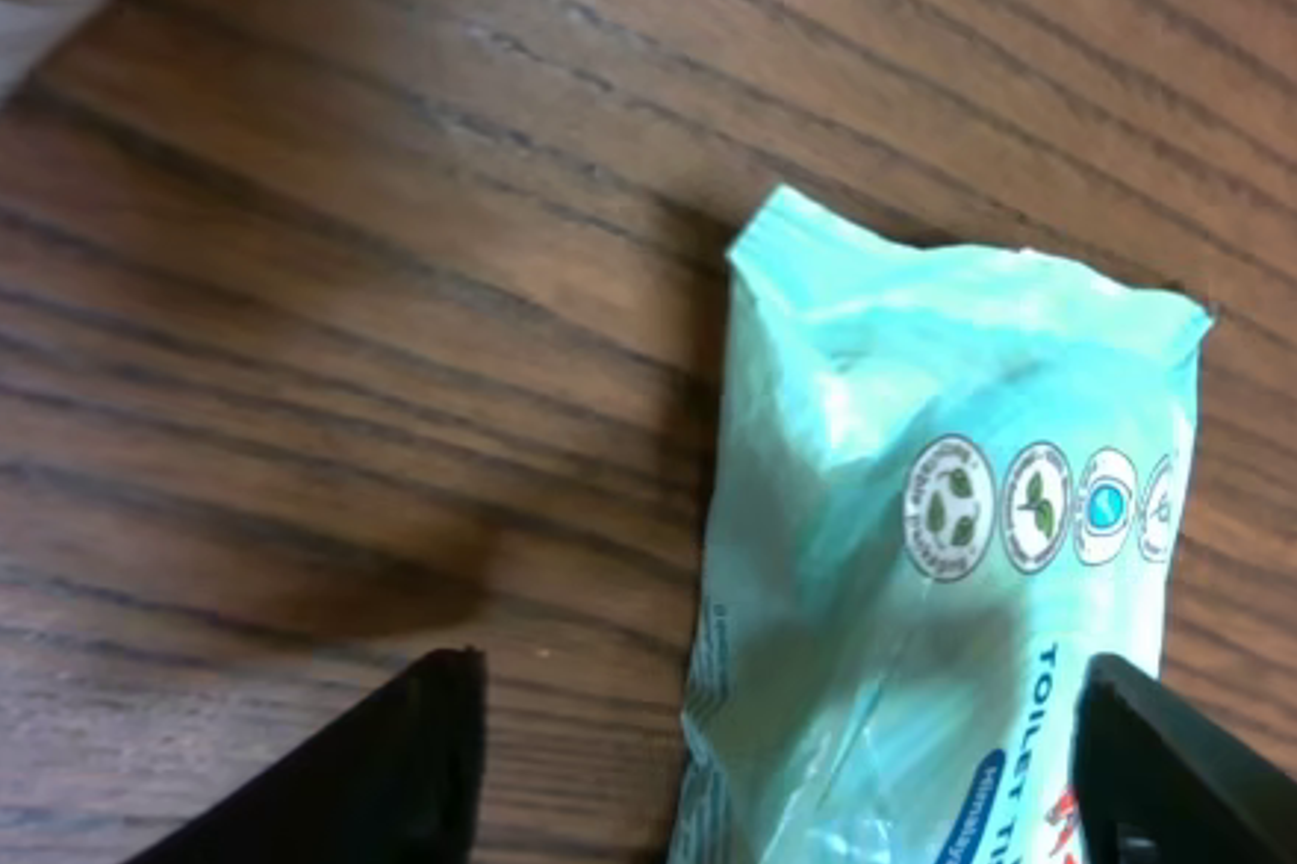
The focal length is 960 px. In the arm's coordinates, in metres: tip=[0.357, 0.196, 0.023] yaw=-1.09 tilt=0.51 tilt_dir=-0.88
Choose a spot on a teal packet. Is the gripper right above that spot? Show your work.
Teal packet: at (956, 423)
Spot straight below the gripper: (687, 600)
Offset right in the image ≈ 0.027 m
Offset up in the image ≈ 0.023 m
Image right, in the arm's axes = (cos(yaw), sin(yaw)) = (cos(-1.09), sin(-1.09)) = (0.462, -0.887)
Image up, in the arm's axes = (-sin(yaw), cos(yaw)) = (0.887, 0.462)
Move = offset right · image right + offset up · image up = 0.027 · (0.462, -0.887) + 0.023 · (0.887, 0.462) = (0.033, -0.013) m
Goal = tip + move = (0.357, 0.196) + (0.033, -0.013) = (0.390, 0.183) m
Distance to move = √(0.033² + (-0.013)²) = 0.035 m
Lined up (within 0.02 m)? 0.035 ≥ 0.02, so no
